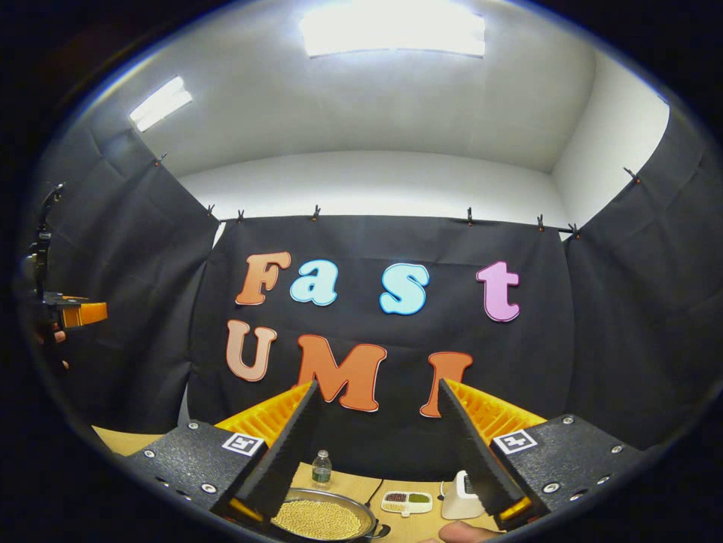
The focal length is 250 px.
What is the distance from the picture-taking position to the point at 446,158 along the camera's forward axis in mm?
2735

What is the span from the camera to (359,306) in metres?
0.95

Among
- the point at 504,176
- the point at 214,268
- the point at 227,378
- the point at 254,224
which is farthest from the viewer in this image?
the point at 504,176

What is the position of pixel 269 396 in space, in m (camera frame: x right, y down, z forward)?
(-0.388, 0.573, 0.819)

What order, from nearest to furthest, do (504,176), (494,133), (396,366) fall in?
(396,366) < (494,133) < (504,176)

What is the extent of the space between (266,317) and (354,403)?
1.832 feet

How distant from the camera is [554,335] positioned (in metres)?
0.70

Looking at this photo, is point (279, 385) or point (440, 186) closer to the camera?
point (279, 385)

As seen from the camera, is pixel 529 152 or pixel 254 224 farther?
pixel 529 152

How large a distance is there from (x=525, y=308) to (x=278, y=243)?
4.063 ft

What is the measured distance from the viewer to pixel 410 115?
2222 mm

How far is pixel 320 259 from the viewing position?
1.12 meters

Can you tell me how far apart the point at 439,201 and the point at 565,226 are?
153.0cm

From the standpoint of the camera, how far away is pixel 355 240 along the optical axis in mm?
1146

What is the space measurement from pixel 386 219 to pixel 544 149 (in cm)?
289.3

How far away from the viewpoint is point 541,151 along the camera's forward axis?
217.3cm

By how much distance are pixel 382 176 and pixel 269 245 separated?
193.3 cm

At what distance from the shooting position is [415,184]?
8.340 feet

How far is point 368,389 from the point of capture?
0.77m

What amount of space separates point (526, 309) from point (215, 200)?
143.76 inches

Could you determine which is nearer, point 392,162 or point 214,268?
point 214,268

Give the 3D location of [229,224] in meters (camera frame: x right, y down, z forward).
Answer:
(-0.913, -0.369, 1.458)

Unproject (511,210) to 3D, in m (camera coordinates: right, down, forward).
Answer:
(1.663, -0.790, 2.251)
